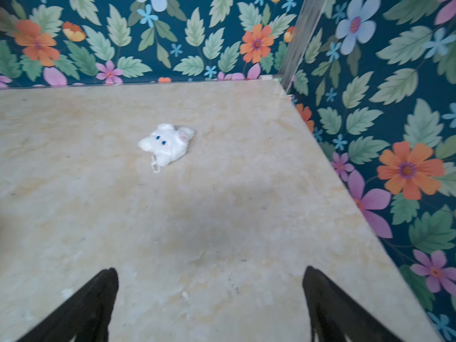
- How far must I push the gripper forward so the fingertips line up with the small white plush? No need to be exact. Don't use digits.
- Twenty-six centimetres
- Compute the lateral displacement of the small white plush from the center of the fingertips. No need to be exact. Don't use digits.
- Seven centimetres to the left
